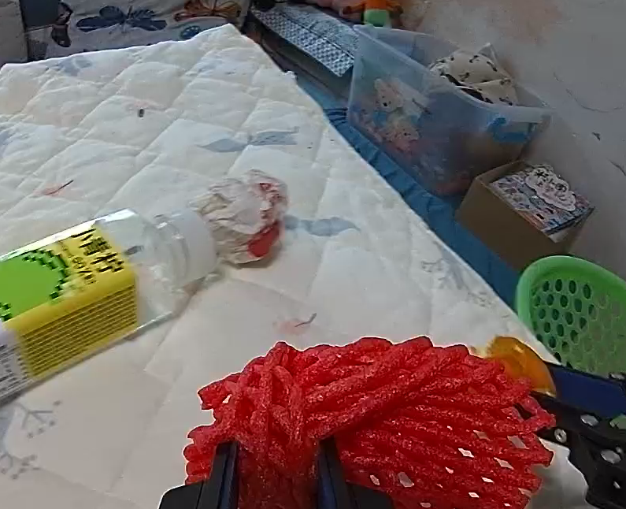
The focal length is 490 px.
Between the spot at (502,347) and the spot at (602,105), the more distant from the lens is the spot at (602,105).
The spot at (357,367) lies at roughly 126 millimeters from the camera.
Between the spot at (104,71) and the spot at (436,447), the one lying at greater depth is the spot at (104,71).
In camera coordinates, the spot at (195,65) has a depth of 487 millimeters.
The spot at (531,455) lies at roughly 114 millimeters from the camera.
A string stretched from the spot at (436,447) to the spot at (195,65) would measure 477 millimeters.
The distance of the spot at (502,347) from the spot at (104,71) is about 437 millimeters.
